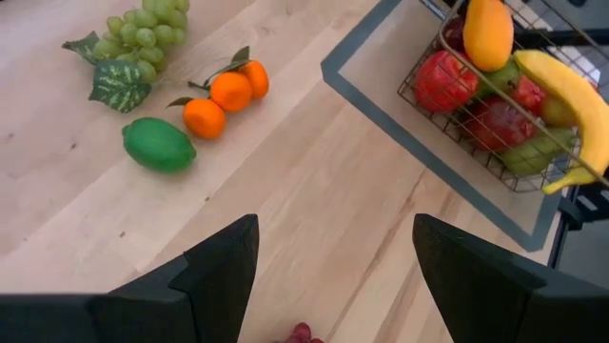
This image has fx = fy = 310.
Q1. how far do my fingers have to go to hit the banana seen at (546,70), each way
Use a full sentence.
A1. To bring the fingertips to the banana seen at (546,70), the gripper must move 28.7 cm to the right, 4.7 cm up and 30.6 cm forward.

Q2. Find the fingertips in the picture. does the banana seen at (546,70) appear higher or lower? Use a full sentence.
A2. In the picture, the banana seen at (546,70) appears higher than the fingertips.

